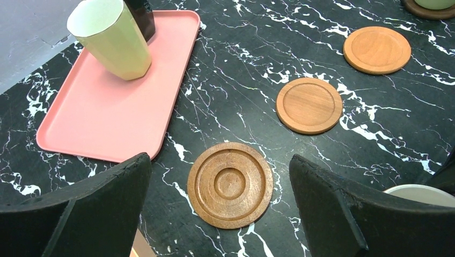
The yellow-green cup seen at [101, 25], left of the hand or right of it?
Left.

Estimate the left/right move needed to align the gripper with the pink tray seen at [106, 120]. Round it.
Left by 7 inches.

Forward distance along the tool axis, fingertips to the pink tray? Round it.
Around 7 inches.

Tell me whether the jaws would still fall short of the ringed brown coaster seen at [229, 176] once pushed 1 inch along their axis.
Yes.

Lateral offset direction of the ringed brown coaster seen at [229, 176] relative to the TCP: left or right?
Right.

